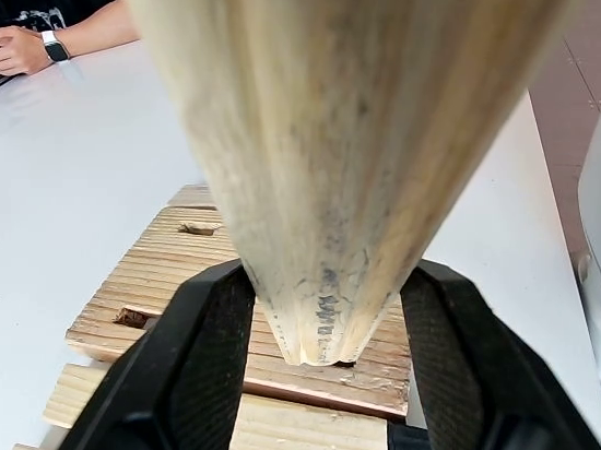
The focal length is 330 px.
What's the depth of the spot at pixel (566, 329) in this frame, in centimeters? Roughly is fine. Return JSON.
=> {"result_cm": 20}
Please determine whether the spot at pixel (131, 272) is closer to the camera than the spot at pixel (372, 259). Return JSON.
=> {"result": false}
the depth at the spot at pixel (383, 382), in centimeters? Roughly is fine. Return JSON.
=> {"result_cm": 14}
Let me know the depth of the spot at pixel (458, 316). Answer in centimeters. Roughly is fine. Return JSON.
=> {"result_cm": 6}
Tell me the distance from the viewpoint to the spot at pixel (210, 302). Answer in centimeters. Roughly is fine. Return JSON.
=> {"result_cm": 7}
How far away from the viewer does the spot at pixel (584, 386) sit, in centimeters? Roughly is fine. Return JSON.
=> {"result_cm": 17}
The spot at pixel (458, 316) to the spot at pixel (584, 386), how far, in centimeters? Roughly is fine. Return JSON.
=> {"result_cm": 19}
